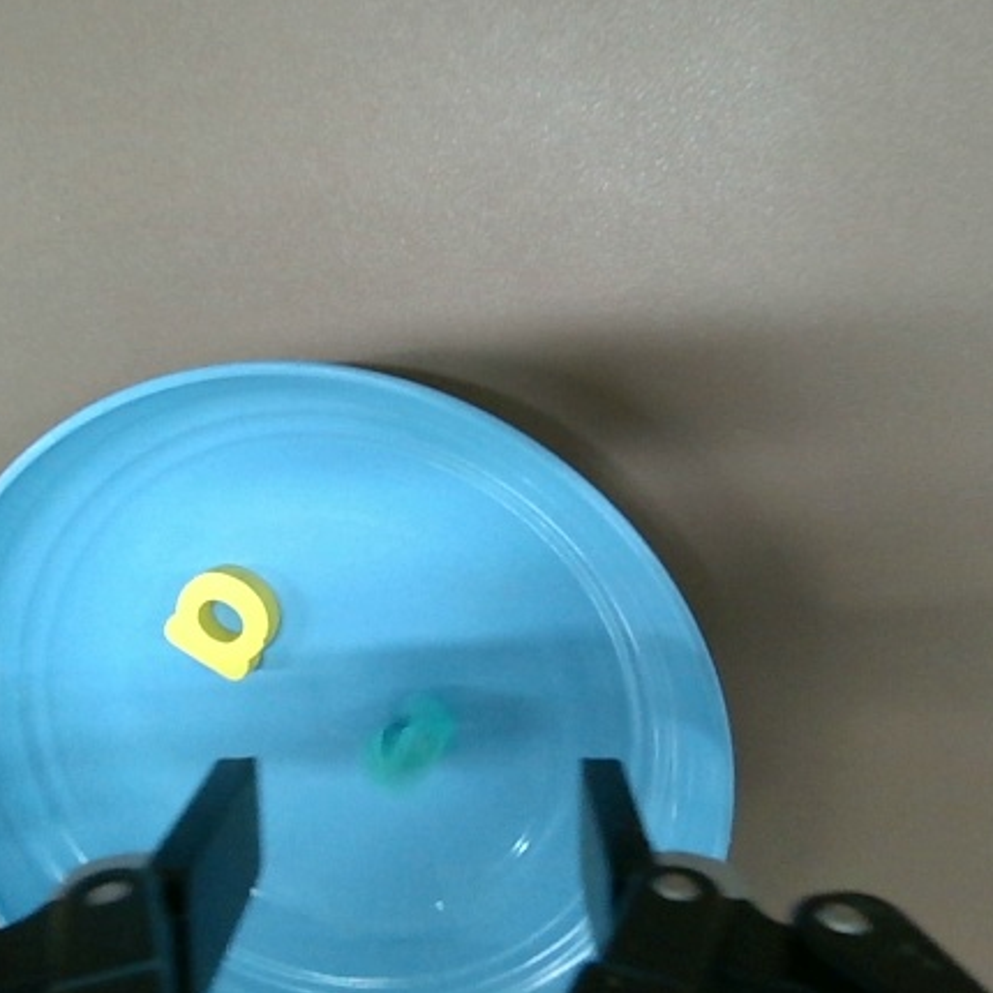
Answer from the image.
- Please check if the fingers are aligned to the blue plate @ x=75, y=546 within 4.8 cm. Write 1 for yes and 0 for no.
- 0
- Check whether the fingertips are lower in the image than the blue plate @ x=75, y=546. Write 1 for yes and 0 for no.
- 1
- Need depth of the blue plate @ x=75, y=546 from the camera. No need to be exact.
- 22 cm
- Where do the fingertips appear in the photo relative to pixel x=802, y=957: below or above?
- above
